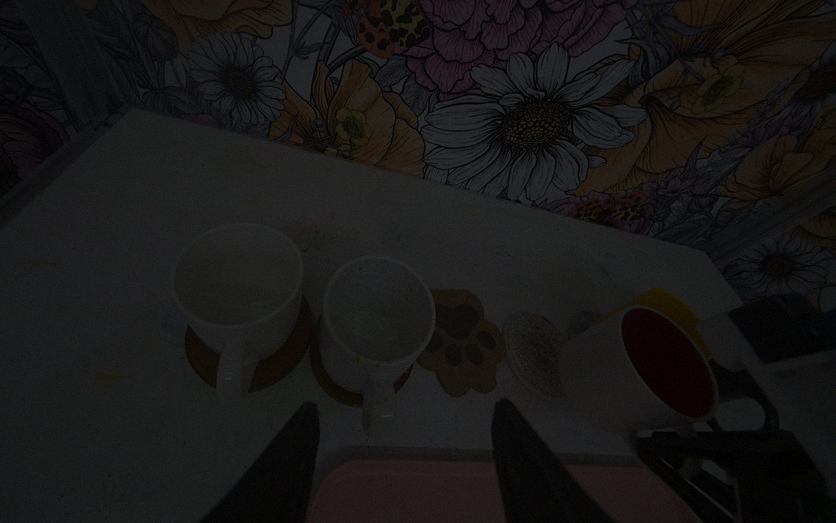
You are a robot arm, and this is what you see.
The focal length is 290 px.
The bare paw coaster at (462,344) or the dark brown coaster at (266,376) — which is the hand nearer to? The dark brown coaster.
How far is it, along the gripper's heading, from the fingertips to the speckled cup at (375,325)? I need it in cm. 18.4 cm.
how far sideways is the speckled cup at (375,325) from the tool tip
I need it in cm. Left 3.1 cm.
